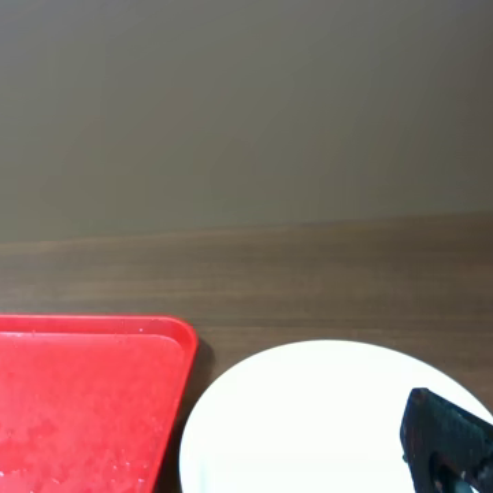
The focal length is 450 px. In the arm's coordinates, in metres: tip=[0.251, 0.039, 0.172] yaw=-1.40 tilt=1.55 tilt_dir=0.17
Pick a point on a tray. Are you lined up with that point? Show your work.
Tray: pixel (76, 378)
Going straight down, the gripper lands: below the picture
Error right in the picture: about -0.127 m
Error up in the picture: about 0.225 m
Picture right, in the arm's axes = (cos(yaw), sin(yaw)) = (cos(-1.40), sin(-1.40)) = (0.170, -0.985)
Picture up, in the arm's axes = (-sin(yaw), cos(yaw)) = (0.985, 0.170)
Move = error right * picture right + error up * picture up = -0.127 * (0.170, -0.985) + 0.225 * (0.985, 0.170) = (0.200, 0.163) m
Goal = tip + move = (0.251, 0.039) + (0.200, 0.163) = (0.451, 0.202) m
Length of the move = sqrt(0.200^2 + 0.163^2) = 0.258 m
Lined up (within 0.02 m)? 0.258 >= 0.02, so no
